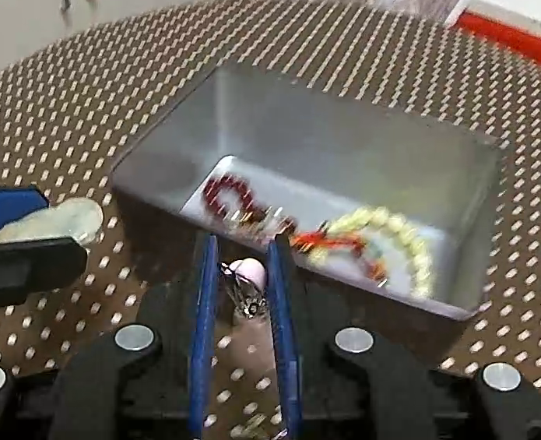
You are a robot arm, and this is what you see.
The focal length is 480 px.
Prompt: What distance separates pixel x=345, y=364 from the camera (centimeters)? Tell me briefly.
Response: The camera sees pixel x=345, y=364 at a depth of 8.1 cm.

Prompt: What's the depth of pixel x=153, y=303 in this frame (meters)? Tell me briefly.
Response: The range from the camera to pixel x=153, y=303 is 0.098 m.

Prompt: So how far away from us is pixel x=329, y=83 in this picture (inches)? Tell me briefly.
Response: From where the picture was taken, pixel x=329, y=83 is about 13.1 in away.

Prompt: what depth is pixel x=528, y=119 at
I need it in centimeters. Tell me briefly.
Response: Pixel x=528, y=119 appears at a camera distance of 31.5 cm.

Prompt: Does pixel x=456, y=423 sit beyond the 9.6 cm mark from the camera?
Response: nope

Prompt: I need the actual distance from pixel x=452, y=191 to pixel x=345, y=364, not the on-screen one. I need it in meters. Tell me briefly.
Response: Going straight from pixel x=452, y=191 to pixel x=345, y=364 covers 0.161 m.

